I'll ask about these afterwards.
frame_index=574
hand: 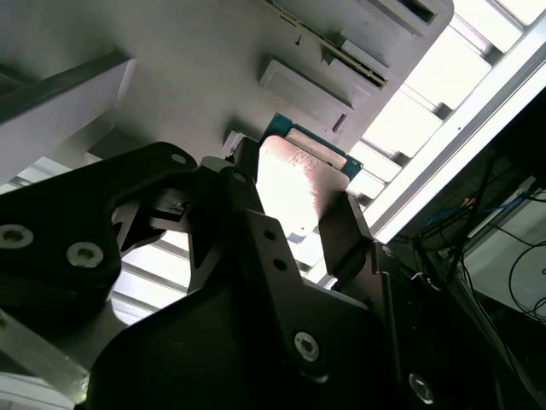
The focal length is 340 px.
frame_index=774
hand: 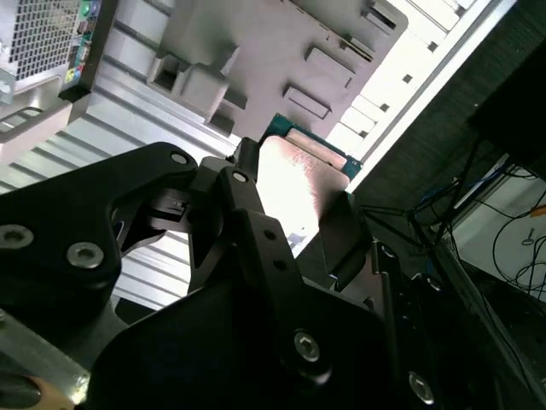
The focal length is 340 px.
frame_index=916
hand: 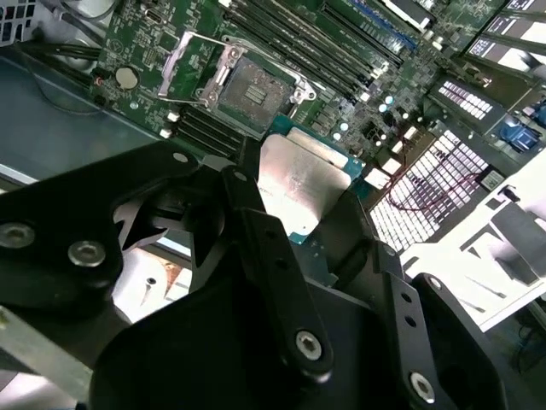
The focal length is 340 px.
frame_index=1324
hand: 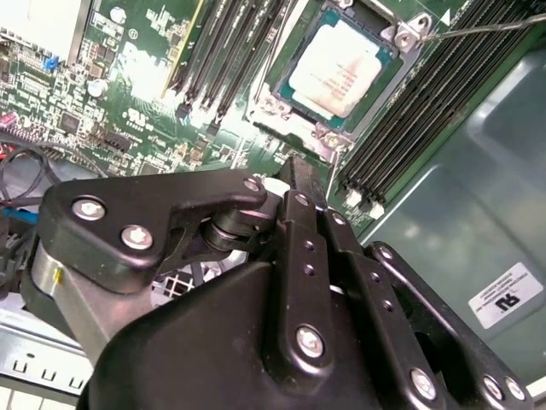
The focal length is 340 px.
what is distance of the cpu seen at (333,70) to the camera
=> about 19.4 cm
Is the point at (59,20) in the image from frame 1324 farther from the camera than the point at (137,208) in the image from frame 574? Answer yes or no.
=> yes
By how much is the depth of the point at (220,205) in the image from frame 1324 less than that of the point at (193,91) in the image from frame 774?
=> 14.8 cm
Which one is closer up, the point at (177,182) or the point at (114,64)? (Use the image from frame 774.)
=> the point at (177,182)
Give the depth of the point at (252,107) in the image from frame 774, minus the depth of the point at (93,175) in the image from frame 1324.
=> 14.4 cm
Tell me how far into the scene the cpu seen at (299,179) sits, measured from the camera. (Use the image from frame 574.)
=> about 15.2 cm
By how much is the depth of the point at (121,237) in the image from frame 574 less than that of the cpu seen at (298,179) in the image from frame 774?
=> 5.5 cm
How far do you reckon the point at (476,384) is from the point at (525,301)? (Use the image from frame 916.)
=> about 56.5 cm
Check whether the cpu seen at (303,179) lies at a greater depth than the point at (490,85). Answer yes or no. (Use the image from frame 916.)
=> no
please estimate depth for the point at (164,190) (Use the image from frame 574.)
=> about 10.6 cm
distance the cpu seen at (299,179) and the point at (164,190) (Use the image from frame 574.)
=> about 6.6 cm
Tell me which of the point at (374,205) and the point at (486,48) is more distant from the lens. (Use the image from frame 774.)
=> the point at (374,205)
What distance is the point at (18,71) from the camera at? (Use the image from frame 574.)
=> about 19.9 cm
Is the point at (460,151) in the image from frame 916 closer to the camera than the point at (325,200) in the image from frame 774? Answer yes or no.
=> no
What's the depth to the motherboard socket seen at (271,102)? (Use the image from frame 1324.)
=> about 20.7 cm
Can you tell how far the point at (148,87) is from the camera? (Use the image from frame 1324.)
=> about 20.9 cm
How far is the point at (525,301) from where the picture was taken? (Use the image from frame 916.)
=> about 52.0 cm
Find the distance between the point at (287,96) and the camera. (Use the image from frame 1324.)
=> about 20.5 cm
